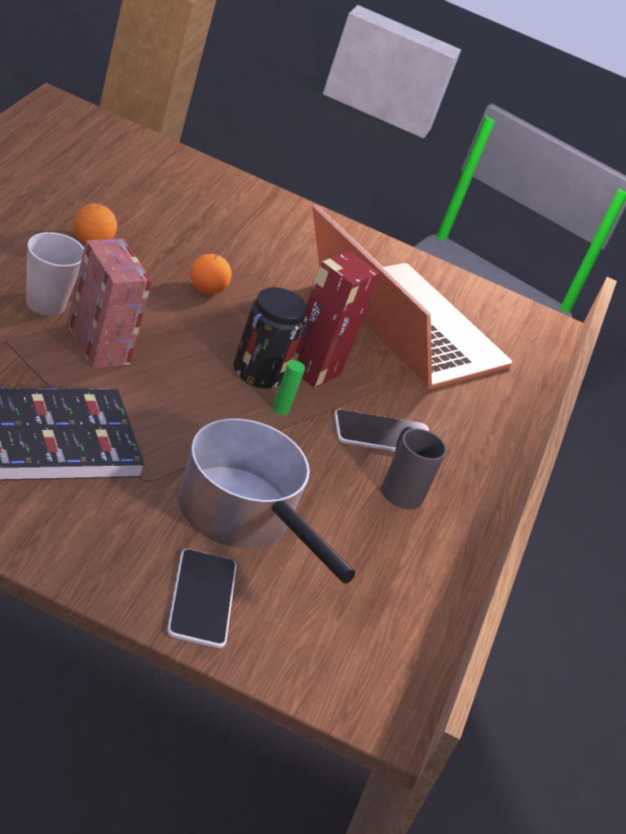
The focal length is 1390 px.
Looking at this photo, what's the depth of the pot at <253, 475>?
Answer: ~2.07 m
At what distance from the camera does the laptop at <412, 319> appear?
Answer: ~2.27 m
Estimate, in the real 3D scene, the distance from the pot at <253, 475> to the cup at <51, 271>.
Answer: ~0.45 m
